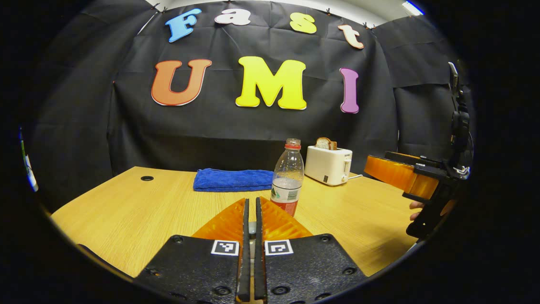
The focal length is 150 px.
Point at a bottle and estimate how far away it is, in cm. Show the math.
Position in the image: (287, 179)
Edge pixels: (273, 173), (303, 179)
Apparent size = sqrt((303 - 273)^2 + (179 - 173)^2) = 31 px
True size ≈ 5.5 cm
Distance from the camera = focal length * true size / apparent size = 150 * 5.5 / 31 = 26.6 cm
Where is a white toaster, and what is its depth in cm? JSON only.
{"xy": [330, 165], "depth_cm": 53.2}
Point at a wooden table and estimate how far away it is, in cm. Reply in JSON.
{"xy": [141, 210], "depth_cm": 25.4}
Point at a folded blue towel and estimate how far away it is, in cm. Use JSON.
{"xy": [232, 179], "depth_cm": 50.9}
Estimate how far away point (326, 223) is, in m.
0.286
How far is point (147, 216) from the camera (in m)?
0.245
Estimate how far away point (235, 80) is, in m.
0.680
